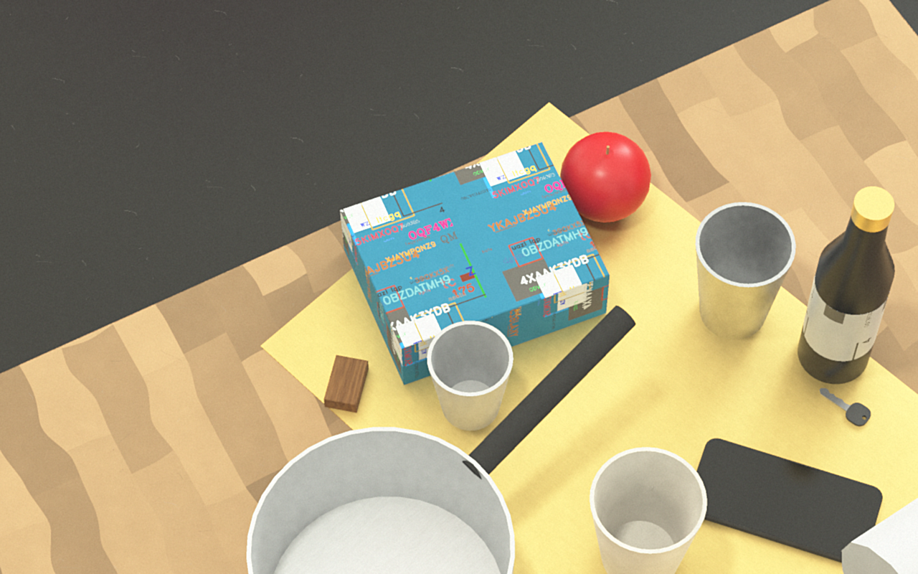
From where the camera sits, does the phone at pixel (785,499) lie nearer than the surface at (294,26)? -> Yes
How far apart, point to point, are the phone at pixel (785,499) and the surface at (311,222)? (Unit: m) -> 1.07 metres
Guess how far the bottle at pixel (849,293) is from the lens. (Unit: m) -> 1.74 metres
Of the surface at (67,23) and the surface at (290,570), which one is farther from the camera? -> The surface at (67,23)
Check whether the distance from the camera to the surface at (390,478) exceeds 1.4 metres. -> Yes
